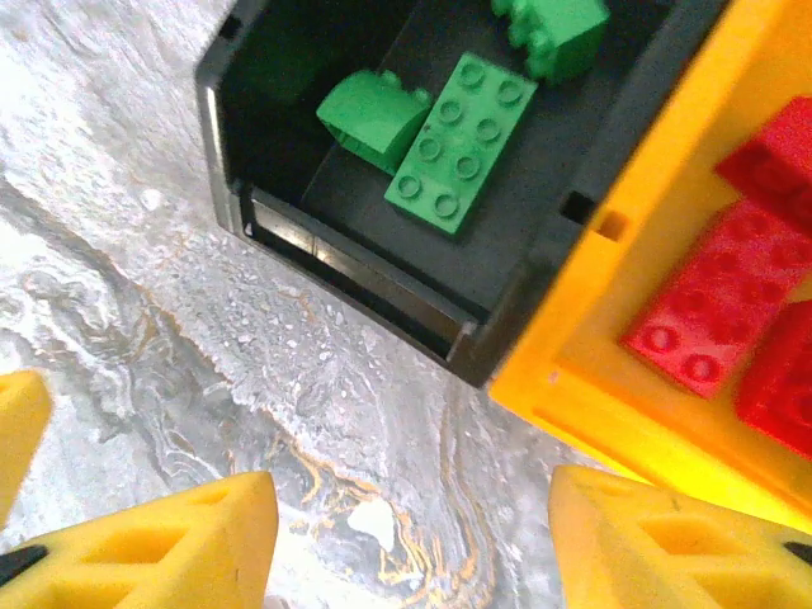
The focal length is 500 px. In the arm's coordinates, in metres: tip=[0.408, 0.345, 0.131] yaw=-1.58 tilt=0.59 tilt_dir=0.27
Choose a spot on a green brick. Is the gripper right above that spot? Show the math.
Green brick: at (484, 100)
Going straight down, the gripper lands at: (462, 423)
Offset right in the image: about 0.015 m
Offset up in the image: about 0.121 m
Image right, in the arm's axes = (cos(yaw), sin(yaw)) = (cos(-1.58), sin(-1.58)) = (-0.009, -1.000)
Image up, in the arm's axes = (-sin(yaw), cos(yaw)) = (1.000, -0.009)
Move = offset right * image right + offset up * image up = 0.015 * (-0.009, -1.000) + 0.121 * (1.000, -0.009) = (0.121, -0.016) m
Goal = tip + move = (0.408, 0.345) + (0.121, -0.016) = (0.529, 0.329) m
Length of the move = sqrt(0.121^2 + (-0.016)^2) = 0.122 m
Lined up (within 0.02 m)? 0.122 >= 0.02, so no
